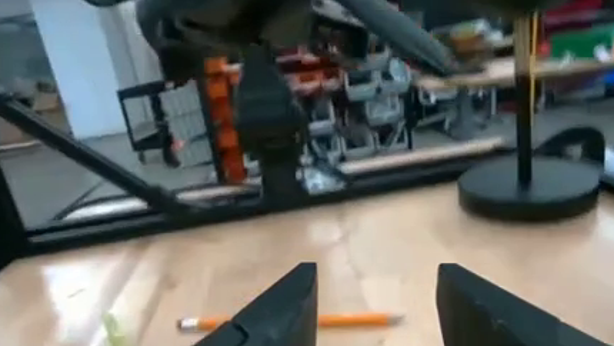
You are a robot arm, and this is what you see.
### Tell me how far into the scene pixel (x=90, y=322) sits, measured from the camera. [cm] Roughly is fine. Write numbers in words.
forty-two centimetres

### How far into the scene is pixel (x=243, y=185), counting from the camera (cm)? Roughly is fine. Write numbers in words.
seventy centimetres

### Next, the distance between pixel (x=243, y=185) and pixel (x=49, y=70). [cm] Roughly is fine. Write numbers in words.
five hundred centimetres

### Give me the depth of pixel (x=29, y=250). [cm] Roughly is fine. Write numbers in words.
sixty-one centimetres

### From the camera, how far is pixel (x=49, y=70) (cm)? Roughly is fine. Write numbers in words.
four hundred eighty-nine centimetres

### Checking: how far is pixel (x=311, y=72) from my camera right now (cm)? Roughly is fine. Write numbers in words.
two hundred twelve centimetres

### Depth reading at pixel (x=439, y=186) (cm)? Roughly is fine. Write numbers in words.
sixty-one centimetres

